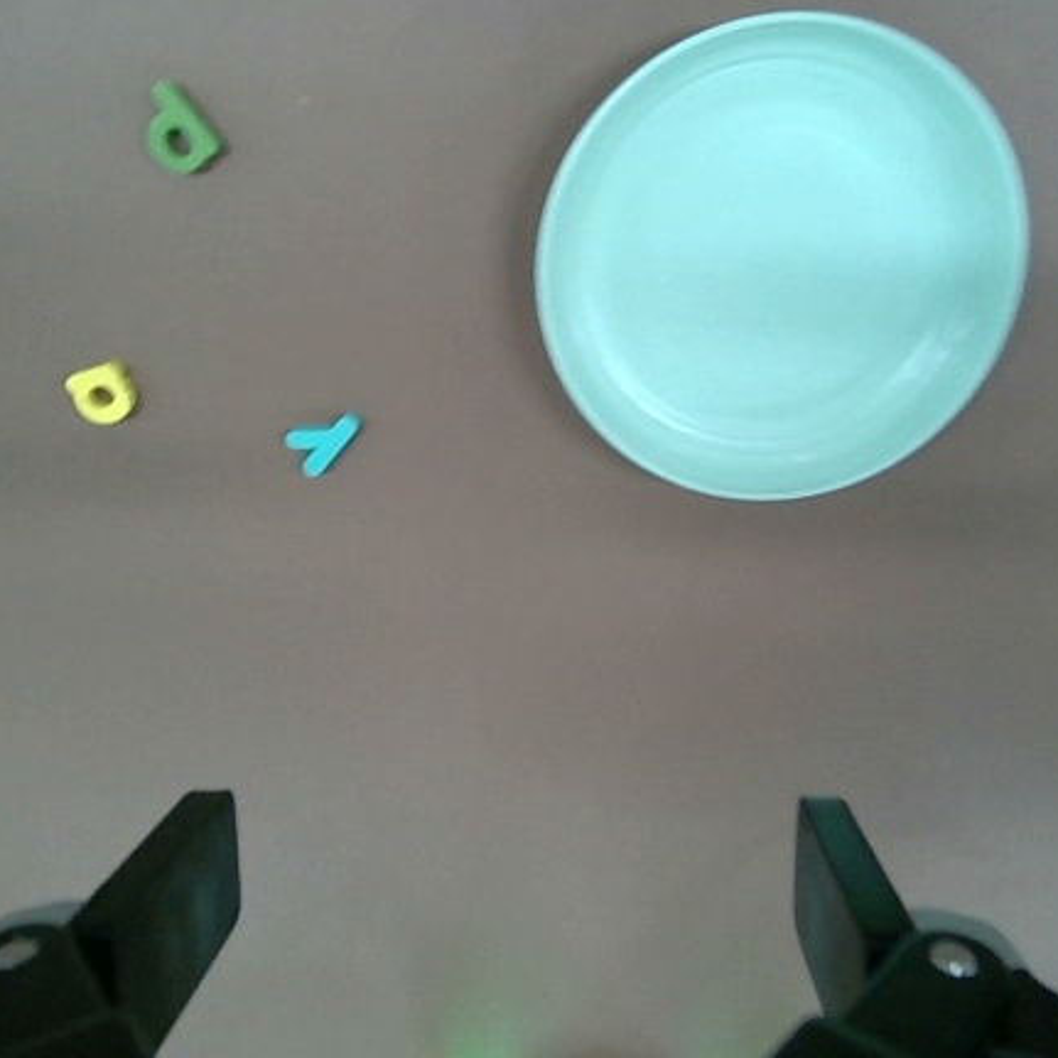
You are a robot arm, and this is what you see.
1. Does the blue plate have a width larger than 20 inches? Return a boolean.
false
